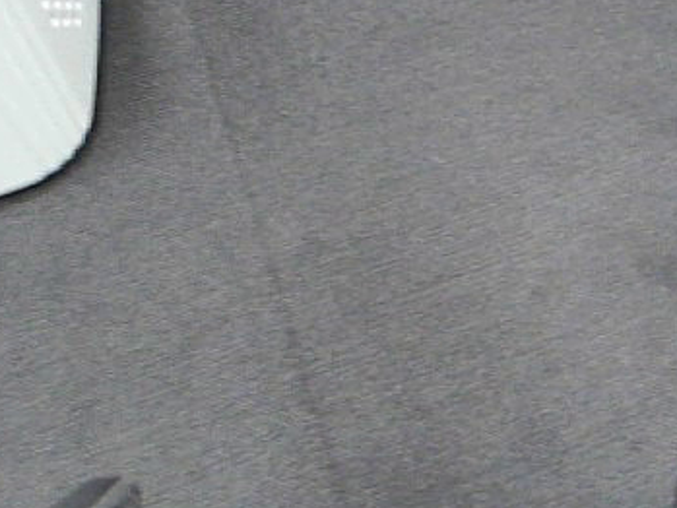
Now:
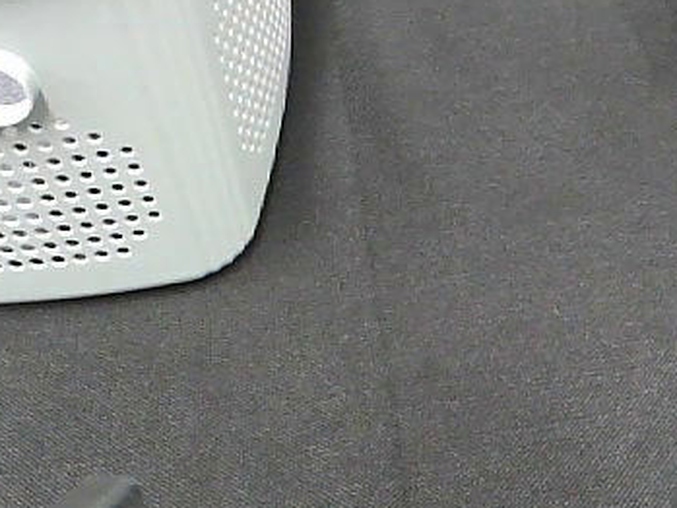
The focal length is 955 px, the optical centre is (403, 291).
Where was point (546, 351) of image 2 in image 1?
[431, 205]
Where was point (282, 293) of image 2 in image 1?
[136, 184]
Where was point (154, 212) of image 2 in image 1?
out of view
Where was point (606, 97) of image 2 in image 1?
out of view
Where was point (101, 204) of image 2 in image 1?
out of view
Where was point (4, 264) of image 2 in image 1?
out of view
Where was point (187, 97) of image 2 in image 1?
out of view
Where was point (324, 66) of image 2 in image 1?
out of view
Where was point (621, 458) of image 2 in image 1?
[523, 306]
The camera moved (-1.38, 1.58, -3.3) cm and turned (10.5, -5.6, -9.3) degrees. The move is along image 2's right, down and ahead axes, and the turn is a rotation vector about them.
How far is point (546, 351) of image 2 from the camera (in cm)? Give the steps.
Same point in image 1: (431, 205)
Lens distortion: small
Corrected for the turn = (431, 205) rotated by (-10.5, 5.6, 9.3) degrees = (524, 393)
Disparity in y = 393 - 351 = 42 px
Pixels from centre = 393 - 291 = 102 px
Depth = (focal length * move down - pixels from centre * move ahead) / disparity = (955 * 1.58 - 102 * (-3.3)) / 42 = (1508.9 - (-336.6)) / 42 = 1845.5 / 42 = 43.9 cm
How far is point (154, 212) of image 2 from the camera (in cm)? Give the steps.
Same point in image 1: out of view, so can't triangulate
Estimated depth ~ 43.9 cm
